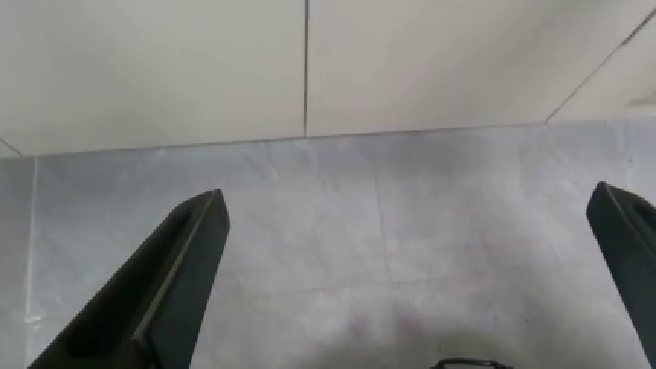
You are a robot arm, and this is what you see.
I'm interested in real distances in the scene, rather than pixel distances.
est. distance the point at (73, 238) to the point at (229, 150)	0.28m
nearer the camera, the point at (229, 150) or the point at (174, 102)	the point at (174, 102)
d(the point at (485, 148), the point at (632, 156))	0.31m
the point at (485, 148) camera depth	0.91m
3D dist the point at (130, 109) to the point at (174, 102)	0.05m
